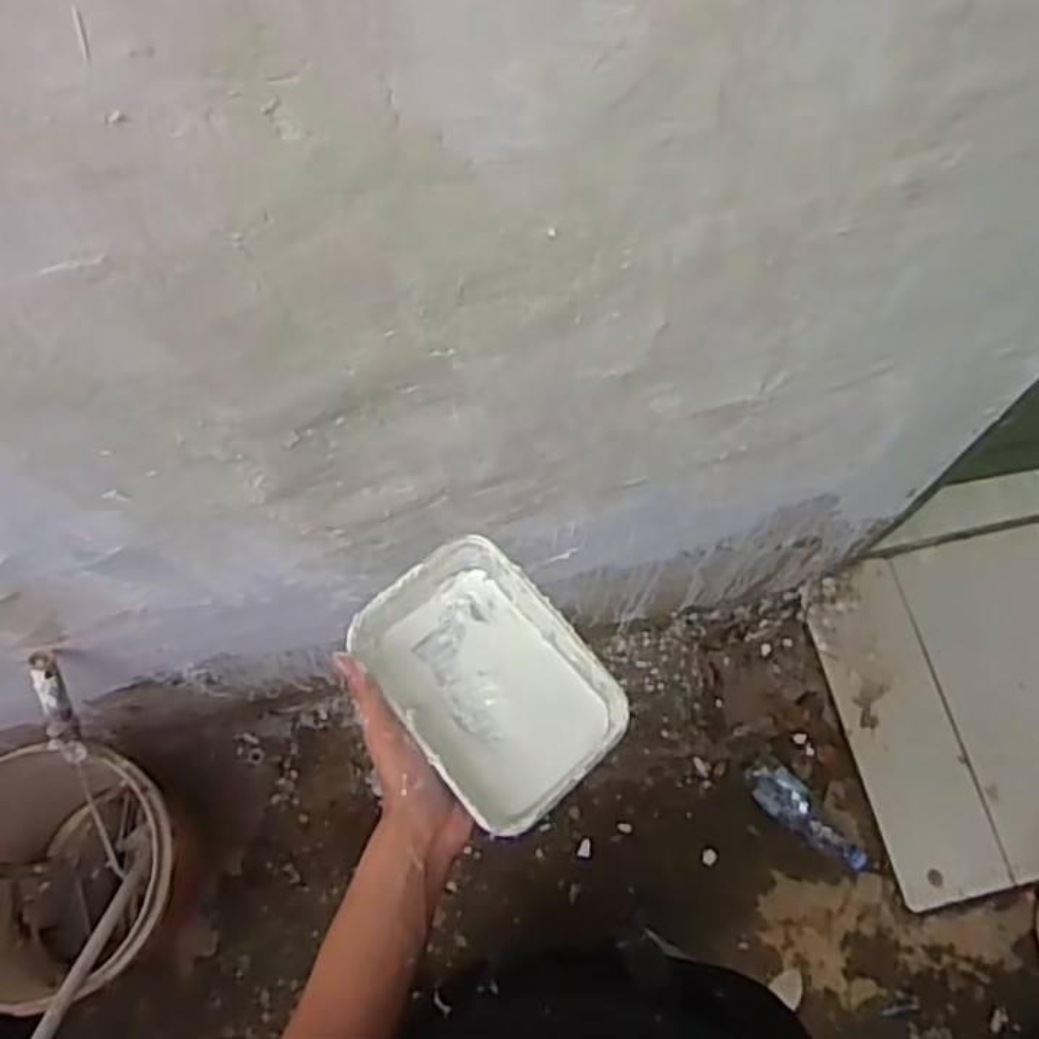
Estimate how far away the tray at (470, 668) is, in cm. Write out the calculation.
Opposite edges: (406, 571), (575, 788)
Real size ≈ 18.1 cm
Size in the image = sqrt((575 - 406)^2 + (788 - 571)^2) = 275 px
Focal length ≈ 920 px
Distance = focal length * real size / size in the image = 920 * 18.1 / 275 = 60.6 cm
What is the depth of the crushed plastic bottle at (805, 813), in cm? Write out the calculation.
Opposite edges: (753, 768), (858, 872)
Real size ≈ 25.3 cm
Size in the image = sqrt((858 - 753)^2 + (872 - 768)^2) = 148 px
Distance = focal length * real size / size in the image = 920 * 25.3 / 148 = 157.3 cm
